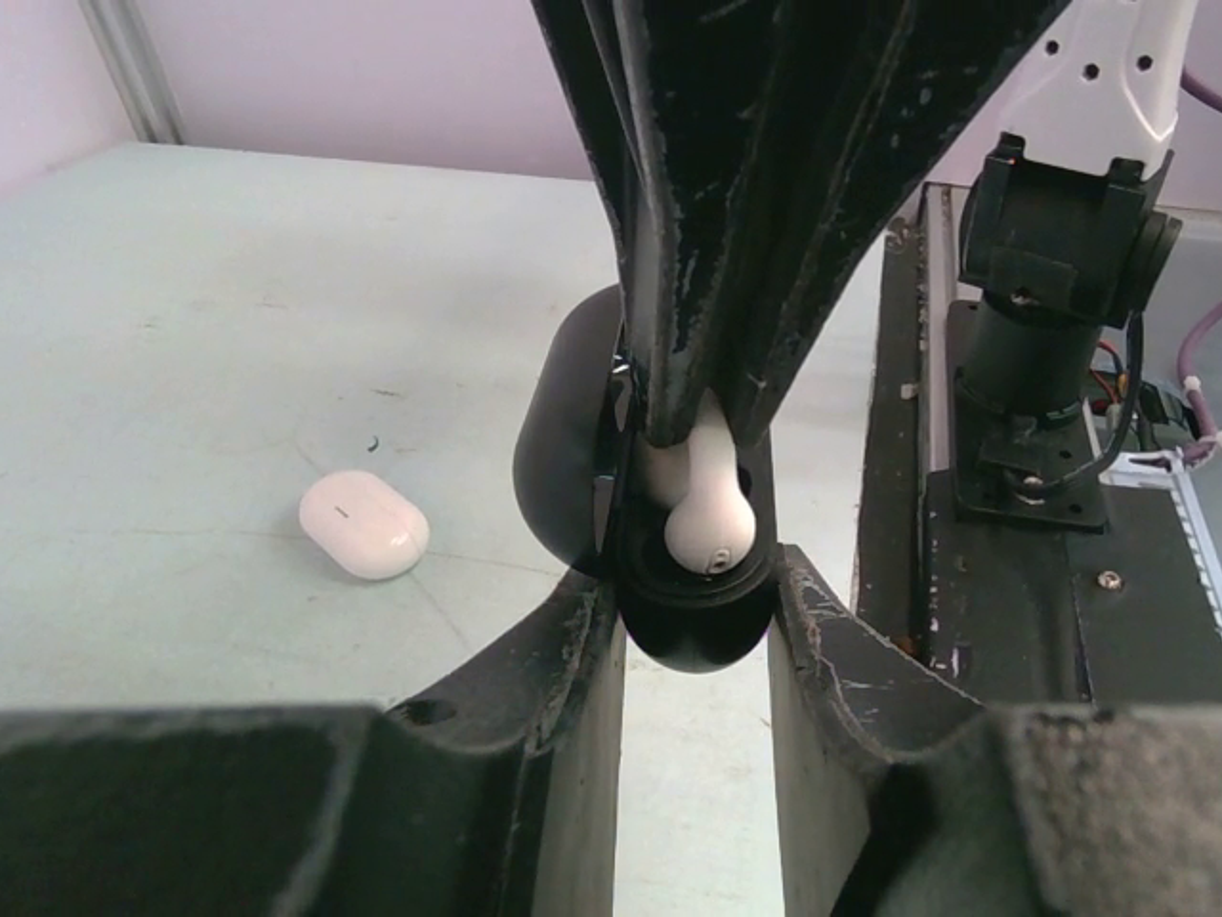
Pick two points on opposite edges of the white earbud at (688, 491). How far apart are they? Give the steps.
Real span ~ 1.2 cm
Opposite edges: (657, 502), (735, 476)
Span in pixels = sqrt((735 - 657)**2 + (502 - 476)**2) = 82 px
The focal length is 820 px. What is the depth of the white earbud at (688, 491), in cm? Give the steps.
Depth = focal length * real span / span in pixels = 820 * 1.2 / 82 = 12.0 cm
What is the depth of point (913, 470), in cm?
44.5
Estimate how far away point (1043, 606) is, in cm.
34.8
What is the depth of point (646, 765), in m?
0.293
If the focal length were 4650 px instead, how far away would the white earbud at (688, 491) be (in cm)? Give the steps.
Depth = focal length * real span / span in pixels = 4650 * 1.2 / 82 = 68.0 cm
